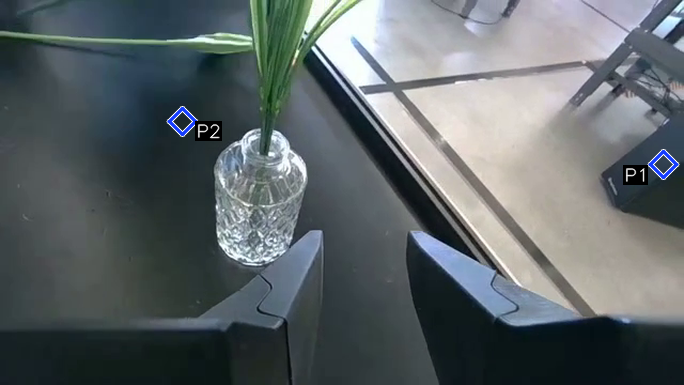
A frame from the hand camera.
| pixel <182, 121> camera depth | 1.2 feet |
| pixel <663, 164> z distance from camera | 5.3 feet |
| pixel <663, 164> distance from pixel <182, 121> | 6.9 feet |
